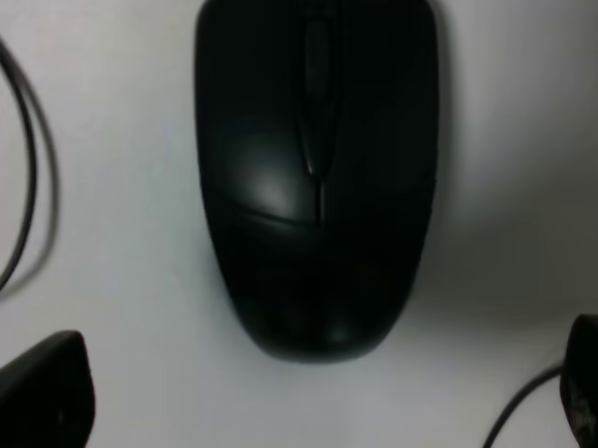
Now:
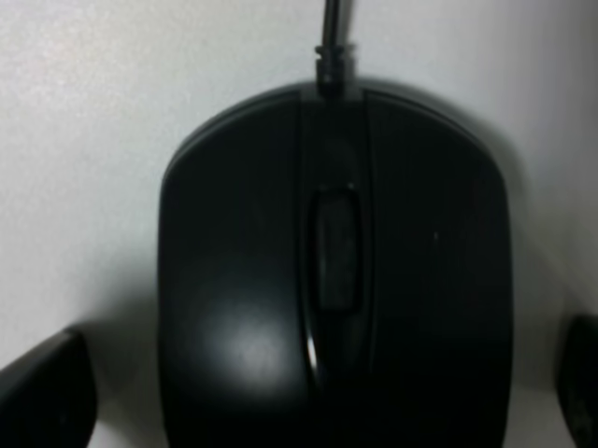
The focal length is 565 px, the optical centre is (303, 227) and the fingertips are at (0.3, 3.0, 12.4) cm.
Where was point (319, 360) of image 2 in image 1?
[308, 140]
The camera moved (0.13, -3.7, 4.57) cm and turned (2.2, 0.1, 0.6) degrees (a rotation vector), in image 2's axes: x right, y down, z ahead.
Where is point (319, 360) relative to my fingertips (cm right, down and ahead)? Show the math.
Match in image 1: (308, 140)
Lens distortion: small
Without the rotation = (308, 140) rotated by (-2.2, -0.1, -0.6) degrees = (306, 162)
Parallax in y = 162 − 360 = -198 px
Pixels from centre = 162 − 227 = -65 px
Depth = (focal length × move down − pixels from centre × move ahead) ÷ parallax = (565 × (-3.7) − (-65) × 4.57) ÷ (-198) = (-2090.5 − (-297.05)) ÷ (-198) = -1793.45 ÷ (-198) = 9.1 cm
Right of the camera = (x − centre x) × depth ÷ focal length = (319 − 303) × 9.1 ÷ 565 = 0.3 cm
Down from the camera = (y − centre y) × depth ÷ focal length = (360 − 227) × 9.1 ÷ 565 = 2.1 cm
Offset = (right, down, depth) − fingertips = (0.3, 2.1, 9.1) − (0.3, 3.0, 12.4) = (0.0, -0.9, -3.3) cm
Between the fingers? no
